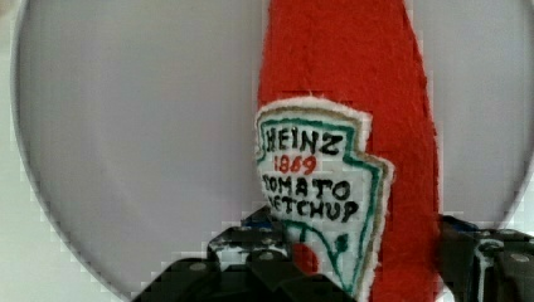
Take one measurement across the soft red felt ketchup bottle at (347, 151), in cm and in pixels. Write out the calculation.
True size: about 6.9 cm
Edge pixels: (257, 151), (436, 151)
Size in the image = 436 - 257 = 179 px
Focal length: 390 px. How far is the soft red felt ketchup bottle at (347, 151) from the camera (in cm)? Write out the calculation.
Depth = focal length * true size / size in the image = 390 * 6.9 / 179 = 15.0 cm
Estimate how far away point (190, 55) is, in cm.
17.6
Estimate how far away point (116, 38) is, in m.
0.171
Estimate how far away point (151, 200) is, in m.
0.181
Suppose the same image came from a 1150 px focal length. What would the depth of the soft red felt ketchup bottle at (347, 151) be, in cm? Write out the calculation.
Depth = focal length * true size / size in the image = 1150 * 6.9 / 179 = 44.3 cm
